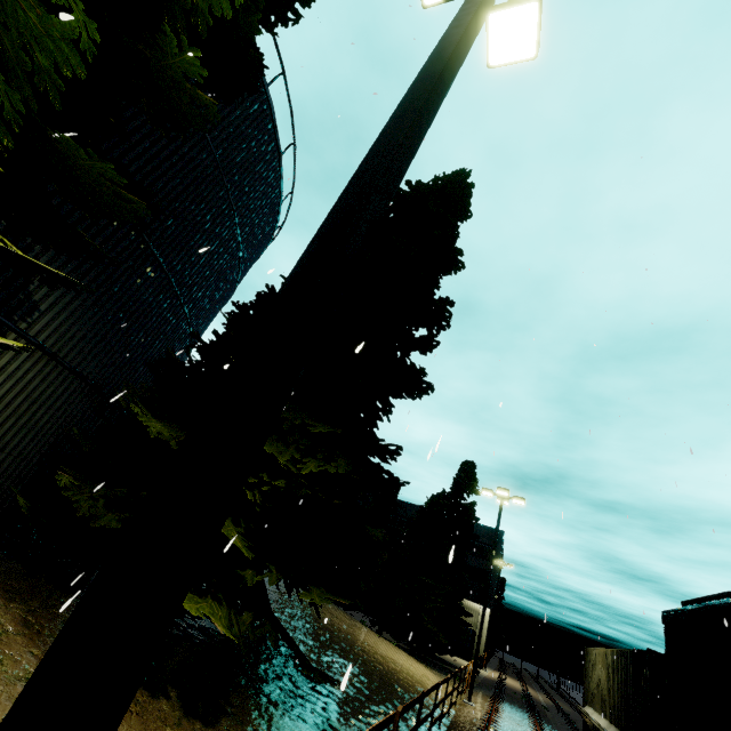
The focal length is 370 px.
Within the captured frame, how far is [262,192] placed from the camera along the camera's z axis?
40.1 ft

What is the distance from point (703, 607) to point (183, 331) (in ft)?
47.0

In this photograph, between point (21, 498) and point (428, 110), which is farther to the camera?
point (21, 498)

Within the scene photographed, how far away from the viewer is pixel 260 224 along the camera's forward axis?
43.3ft

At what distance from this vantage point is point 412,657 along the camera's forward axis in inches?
921

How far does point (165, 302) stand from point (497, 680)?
38731 millimetres

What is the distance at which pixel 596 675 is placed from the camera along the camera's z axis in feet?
55.5

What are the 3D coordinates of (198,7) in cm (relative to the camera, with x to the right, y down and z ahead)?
(-172, -368, 375)

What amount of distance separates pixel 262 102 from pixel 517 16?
27.1 feet

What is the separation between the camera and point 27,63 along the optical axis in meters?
2.75

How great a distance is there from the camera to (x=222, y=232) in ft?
35.6

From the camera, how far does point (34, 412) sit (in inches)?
278

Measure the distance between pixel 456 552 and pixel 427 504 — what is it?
4.68 meters

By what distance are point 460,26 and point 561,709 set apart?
4071 centimetres

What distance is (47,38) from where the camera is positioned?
8.52ft

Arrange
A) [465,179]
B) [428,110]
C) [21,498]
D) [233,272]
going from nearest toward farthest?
[428,110] < [21,498] < [233,272] < [465,179]

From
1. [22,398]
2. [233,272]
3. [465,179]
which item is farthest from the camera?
[465,179]

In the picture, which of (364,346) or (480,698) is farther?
(480,698)

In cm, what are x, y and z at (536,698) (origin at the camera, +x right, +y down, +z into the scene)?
(1426, 2781, 3053)

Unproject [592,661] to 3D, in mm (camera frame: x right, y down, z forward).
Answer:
(11282, 14749, 18188)

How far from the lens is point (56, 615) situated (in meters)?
5.58

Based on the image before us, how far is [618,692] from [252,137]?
22634mm

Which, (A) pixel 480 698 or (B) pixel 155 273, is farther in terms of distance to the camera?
(A) pixel 480 698
